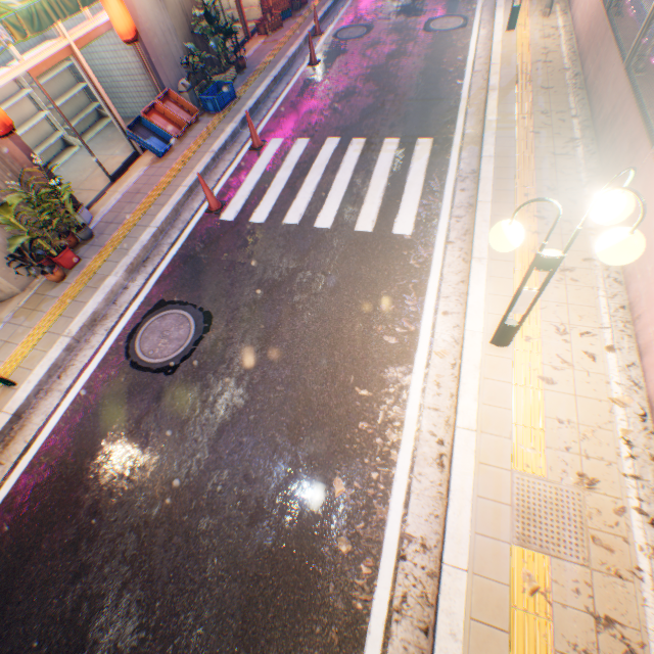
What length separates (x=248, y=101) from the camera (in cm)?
956

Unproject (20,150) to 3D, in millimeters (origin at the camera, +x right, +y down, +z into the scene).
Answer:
(-5864, -3378, 6266)

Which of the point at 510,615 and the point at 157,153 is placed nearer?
the point at 510,615

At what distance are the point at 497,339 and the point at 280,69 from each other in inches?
438

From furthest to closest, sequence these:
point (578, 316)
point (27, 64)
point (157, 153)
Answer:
point (157, 153) → point (27, 64) → point (578, 316)

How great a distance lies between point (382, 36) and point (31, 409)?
1440cm

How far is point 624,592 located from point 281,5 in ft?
59.6

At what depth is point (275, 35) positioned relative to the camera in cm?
1234

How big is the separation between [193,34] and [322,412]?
1174cm

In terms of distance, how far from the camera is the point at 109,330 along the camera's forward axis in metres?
5.83

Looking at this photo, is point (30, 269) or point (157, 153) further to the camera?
point (157, 153)

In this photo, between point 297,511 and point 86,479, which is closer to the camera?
point 297,511

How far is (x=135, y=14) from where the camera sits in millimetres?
7945

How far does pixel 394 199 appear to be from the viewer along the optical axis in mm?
6559

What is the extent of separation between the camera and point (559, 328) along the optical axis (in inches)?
171

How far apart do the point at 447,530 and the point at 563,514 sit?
1.16 m

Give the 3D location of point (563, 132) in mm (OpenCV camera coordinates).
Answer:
(4739, -3900, 6551)

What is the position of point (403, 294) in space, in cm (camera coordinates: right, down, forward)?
(123, -52, 528)

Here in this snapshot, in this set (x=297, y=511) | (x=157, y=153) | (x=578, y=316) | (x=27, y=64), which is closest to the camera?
(x=297, y=511)

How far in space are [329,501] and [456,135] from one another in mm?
7888

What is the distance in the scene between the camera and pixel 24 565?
13.1ft

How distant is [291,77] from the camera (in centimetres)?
1053

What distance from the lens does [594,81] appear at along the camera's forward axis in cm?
672
